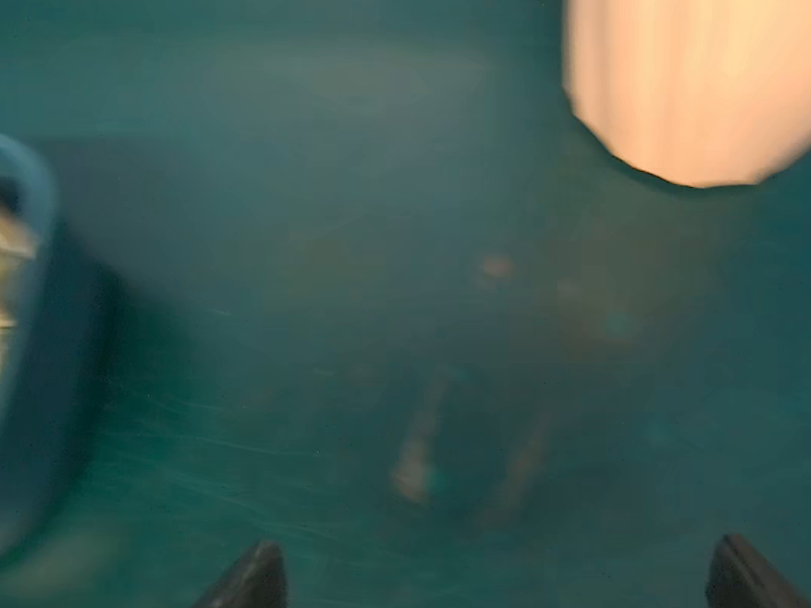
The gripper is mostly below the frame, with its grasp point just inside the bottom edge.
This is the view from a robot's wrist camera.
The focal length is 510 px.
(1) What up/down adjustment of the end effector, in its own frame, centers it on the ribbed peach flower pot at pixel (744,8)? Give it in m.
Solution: Up by 0.091 meters.
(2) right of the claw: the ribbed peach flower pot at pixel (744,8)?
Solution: Yep.
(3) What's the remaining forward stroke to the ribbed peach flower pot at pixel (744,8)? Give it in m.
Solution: Around 0.156 meters.
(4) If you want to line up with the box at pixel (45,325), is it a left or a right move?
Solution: Left.
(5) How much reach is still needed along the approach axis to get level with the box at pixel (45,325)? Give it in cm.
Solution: Around 10.1 centimeters.
